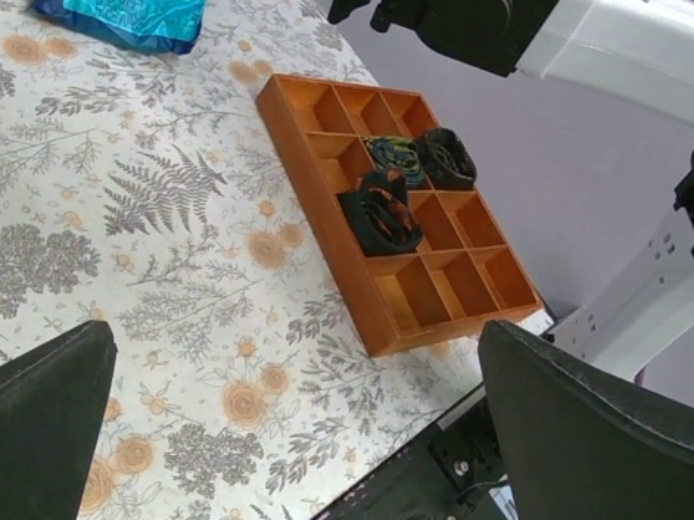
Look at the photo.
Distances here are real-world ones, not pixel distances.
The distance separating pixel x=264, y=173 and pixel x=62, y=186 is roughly 22.9 cm.
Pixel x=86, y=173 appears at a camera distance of 57.2 cm.
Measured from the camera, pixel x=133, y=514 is 44.5 cm away.
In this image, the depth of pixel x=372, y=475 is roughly 58.2 cm.
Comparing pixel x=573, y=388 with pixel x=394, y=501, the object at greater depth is pixel x=394, y=501.
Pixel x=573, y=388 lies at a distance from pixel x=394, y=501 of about 51.2 cm.
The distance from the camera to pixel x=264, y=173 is 70.9 cm.
